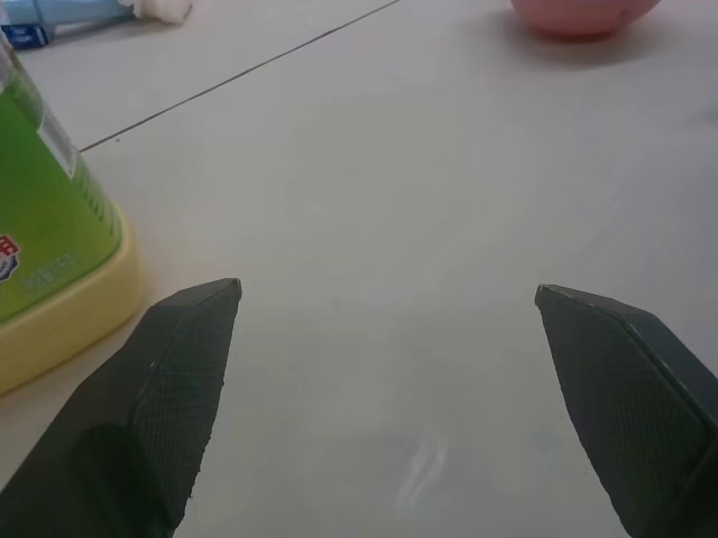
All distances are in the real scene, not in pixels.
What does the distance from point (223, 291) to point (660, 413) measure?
79 millimetres

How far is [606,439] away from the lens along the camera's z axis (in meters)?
0.075

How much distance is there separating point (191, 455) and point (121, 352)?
21 millimetres

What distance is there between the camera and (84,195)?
6.23 inches

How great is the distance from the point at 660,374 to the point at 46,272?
188mm

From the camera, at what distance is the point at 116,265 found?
17.3 centimetres

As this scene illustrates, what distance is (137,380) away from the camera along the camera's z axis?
0.060 metres

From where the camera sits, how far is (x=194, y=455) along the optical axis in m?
0.073

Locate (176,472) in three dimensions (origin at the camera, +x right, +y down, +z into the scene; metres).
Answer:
(-0.028, 0.031, 0.067)

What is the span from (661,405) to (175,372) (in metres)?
0.072

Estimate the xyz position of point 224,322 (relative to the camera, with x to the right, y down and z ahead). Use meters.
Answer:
(-0.028, 0.011, 0.093)

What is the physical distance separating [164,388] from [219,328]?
26mm

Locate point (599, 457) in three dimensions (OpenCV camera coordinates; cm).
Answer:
(4.3, 3.3, 7.7)

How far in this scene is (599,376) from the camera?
7.7cm

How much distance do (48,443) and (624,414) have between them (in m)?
0.084

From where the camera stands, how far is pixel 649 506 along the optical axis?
0.066 metres

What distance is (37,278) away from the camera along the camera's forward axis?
16.1 cm

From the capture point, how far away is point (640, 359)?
6.8 centimetres
